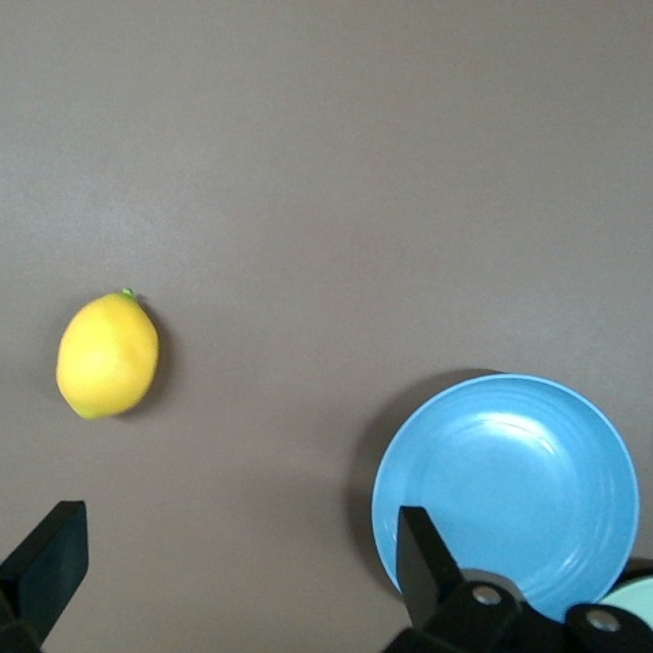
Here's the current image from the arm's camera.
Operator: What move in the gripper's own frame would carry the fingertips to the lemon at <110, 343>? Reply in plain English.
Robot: It's 10.2 cm left, 3.8 cm up and 19.7 cm forward.
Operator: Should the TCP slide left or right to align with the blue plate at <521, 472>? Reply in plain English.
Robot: Looks like right.
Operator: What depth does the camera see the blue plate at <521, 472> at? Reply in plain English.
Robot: Close to 40.3 cm.
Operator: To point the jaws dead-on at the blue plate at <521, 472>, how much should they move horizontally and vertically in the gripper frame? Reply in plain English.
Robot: The sideways and vertical offset from the gripper's axis to the blue plate at <521, 472> is 19.8 cm right and 6.6 cm down.
